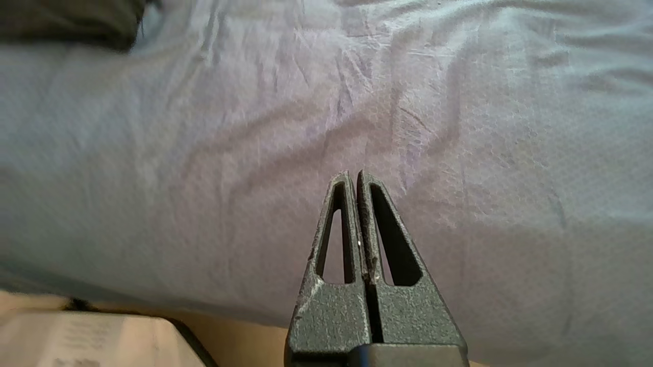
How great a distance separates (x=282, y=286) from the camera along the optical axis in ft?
0.901

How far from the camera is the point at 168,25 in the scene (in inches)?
14.80

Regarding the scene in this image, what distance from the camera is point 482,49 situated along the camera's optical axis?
15.50 inches

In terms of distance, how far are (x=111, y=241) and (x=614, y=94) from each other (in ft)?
1.772

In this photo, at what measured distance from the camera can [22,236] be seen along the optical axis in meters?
0.276

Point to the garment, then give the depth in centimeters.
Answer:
(66,20), 32.7 centimeters

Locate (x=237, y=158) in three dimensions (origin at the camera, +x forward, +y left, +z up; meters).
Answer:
(0.303, 0.084, 0.024)

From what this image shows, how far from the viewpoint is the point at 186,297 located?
0.279 meters

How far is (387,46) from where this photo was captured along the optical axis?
1.260 ft

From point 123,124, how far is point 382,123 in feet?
0.819

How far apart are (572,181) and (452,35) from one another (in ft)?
0.713

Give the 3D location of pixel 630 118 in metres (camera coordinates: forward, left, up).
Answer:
(0.354, -0.329, 0.073)

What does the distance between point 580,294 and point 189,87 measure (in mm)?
407

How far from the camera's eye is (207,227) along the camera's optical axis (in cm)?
28.1

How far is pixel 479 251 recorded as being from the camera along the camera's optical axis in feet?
0.920
